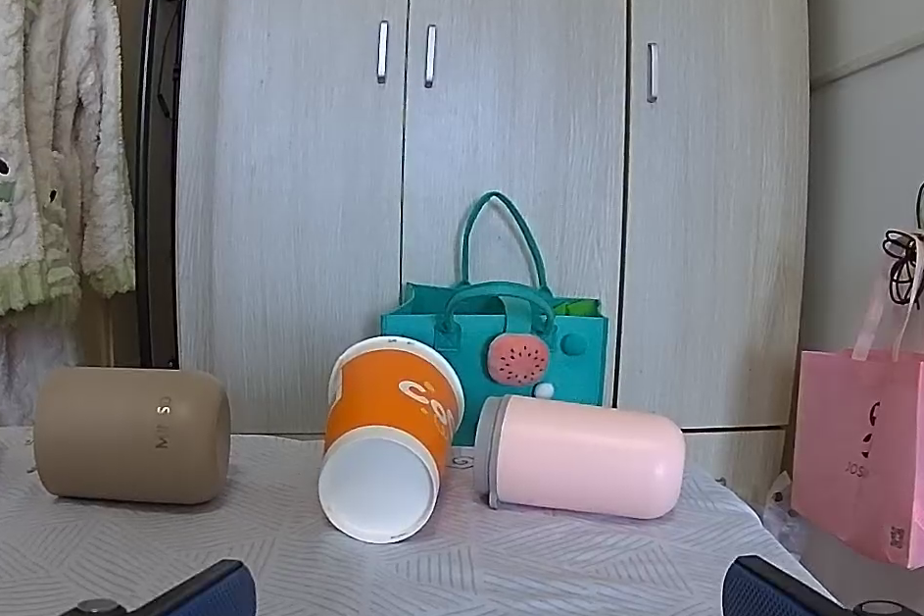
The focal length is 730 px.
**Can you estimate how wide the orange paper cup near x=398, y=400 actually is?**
65 millimetres

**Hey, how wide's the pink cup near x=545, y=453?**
58 millimetres

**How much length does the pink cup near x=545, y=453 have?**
114 millimetres

